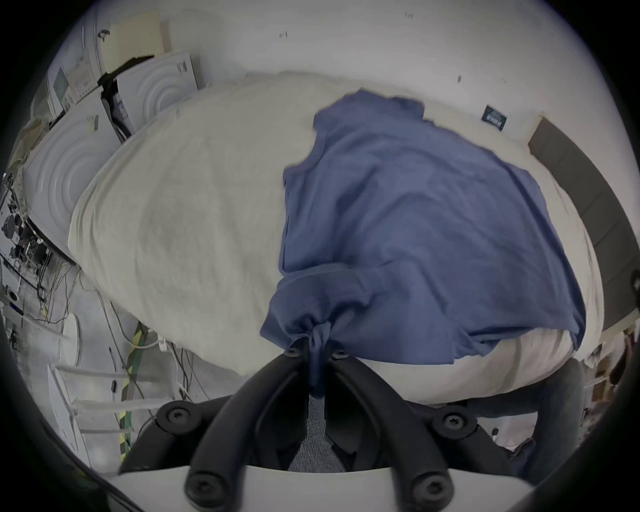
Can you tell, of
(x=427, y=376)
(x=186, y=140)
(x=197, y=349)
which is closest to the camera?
(x=427, y=376)

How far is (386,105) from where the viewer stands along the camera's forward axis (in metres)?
0.34

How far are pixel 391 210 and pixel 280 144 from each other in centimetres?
19.3

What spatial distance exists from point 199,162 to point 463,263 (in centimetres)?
38.9

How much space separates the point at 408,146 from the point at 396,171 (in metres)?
0.09

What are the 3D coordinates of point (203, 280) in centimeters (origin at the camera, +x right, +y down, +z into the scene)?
(-11.0, 2.3, 15.7)

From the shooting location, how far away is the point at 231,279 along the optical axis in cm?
15.8

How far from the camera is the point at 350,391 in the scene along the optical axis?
0.06 m

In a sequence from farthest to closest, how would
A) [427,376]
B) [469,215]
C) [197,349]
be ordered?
[469,215]
[197,349]
[427,376]

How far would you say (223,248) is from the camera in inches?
6.73

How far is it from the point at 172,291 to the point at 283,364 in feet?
0.51

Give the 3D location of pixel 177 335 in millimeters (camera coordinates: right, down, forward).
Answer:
(-156, 86, 158)

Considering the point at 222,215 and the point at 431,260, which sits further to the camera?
the point at 222,215

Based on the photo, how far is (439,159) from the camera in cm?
24.1

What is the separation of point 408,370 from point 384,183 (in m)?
0.20

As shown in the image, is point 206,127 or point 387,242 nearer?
point 387,242

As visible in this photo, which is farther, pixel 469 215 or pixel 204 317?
pixel 469 215

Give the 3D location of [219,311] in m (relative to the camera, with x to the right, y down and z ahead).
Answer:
(-0.088, 0.048, 0.147)

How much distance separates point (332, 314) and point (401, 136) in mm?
316

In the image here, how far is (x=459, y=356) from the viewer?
0.443ft

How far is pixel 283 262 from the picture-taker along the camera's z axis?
16.2cm

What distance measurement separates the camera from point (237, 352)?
0.14m

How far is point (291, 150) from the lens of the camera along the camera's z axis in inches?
9.62
